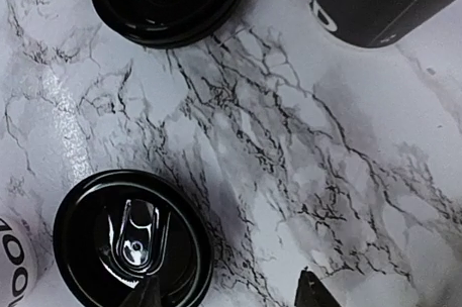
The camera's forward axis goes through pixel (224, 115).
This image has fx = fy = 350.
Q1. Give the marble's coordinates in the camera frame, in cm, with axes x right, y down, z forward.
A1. (6.7, 2.6, 18.3)

